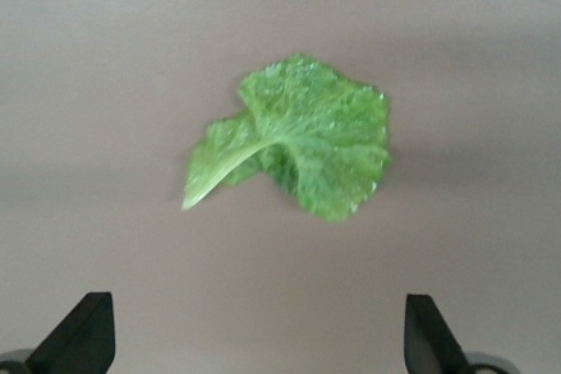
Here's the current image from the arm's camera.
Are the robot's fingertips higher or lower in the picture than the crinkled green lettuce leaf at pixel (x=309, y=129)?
Lower.
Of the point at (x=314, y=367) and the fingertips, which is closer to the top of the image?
The fingertips.
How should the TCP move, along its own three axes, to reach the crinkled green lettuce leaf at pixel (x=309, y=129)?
Right 2.5 centimetres, up 4.7 centimetres, forward 22.6 centimetres.
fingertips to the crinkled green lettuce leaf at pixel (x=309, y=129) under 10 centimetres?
No.
